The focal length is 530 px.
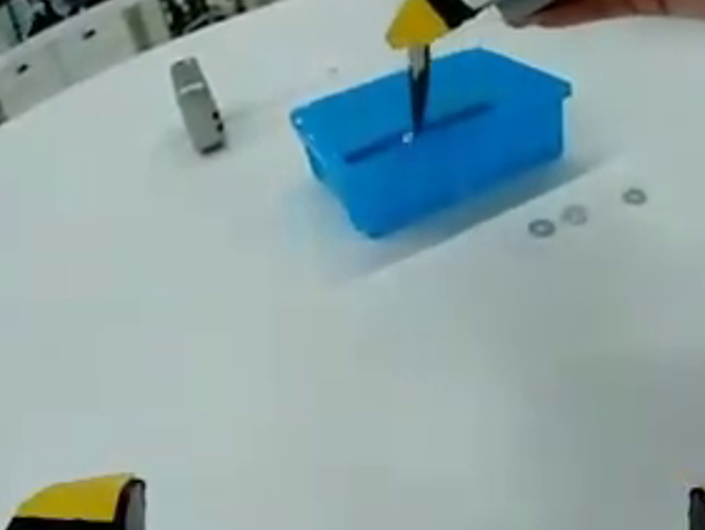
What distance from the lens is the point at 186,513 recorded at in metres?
0.211

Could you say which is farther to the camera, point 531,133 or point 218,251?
point 218,251

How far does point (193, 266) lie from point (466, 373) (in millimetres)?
203

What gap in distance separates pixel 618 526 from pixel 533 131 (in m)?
0.248

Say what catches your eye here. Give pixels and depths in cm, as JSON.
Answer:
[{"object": "container", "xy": [468, 146], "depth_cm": 30.9}, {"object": "tweezers", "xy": [416, 83], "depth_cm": 28.7}]

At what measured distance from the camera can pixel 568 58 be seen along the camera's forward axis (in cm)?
47.5

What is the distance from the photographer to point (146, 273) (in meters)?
0.358

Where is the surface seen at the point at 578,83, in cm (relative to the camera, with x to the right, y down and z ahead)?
(20.2, -16.4, 42.5)

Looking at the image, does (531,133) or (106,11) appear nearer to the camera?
(531,133)

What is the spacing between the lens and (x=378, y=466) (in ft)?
0.688

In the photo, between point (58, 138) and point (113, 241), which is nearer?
point (113, 241)

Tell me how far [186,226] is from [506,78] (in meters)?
0.272

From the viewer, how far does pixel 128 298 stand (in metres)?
0.341

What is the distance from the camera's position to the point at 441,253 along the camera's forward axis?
30.0 cm

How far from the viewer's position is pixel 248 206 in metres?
0.390

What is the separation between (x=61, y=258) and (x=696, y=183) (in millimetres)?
493

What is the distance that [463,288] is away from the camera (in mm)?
275

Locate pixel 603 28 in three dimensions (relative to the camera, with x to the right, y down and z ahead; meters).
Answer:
(0.291, -0.279, 0.526)
